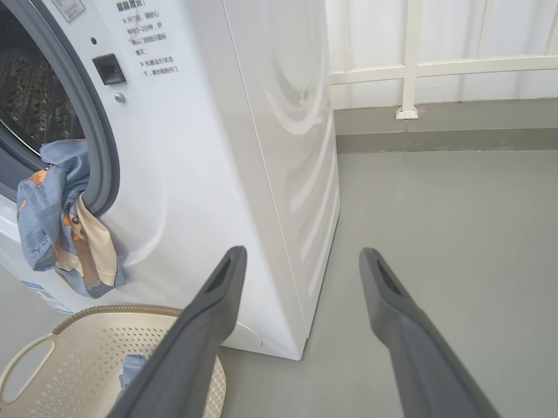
what is distance of pixel x=426, y=98 to the camera
A: 156 inches
B: 327 inches
C: 74 inches
D: 35 inches
Answer: D
What is the depth value of pixel x=300, y=183?
A: 15 inches
B: 8 inches
C: 47 inches
D: 26 inches
Answer: A
Camera-to-pixel x=147, y=123 range?
A: 9 inches
B: 5 inches
Answer: A
Distance of pixel x=1, y=295 from the lens?
A: 16 inches
B: 29 inches
C: 95 inches
D: 52 inches
Answer: B
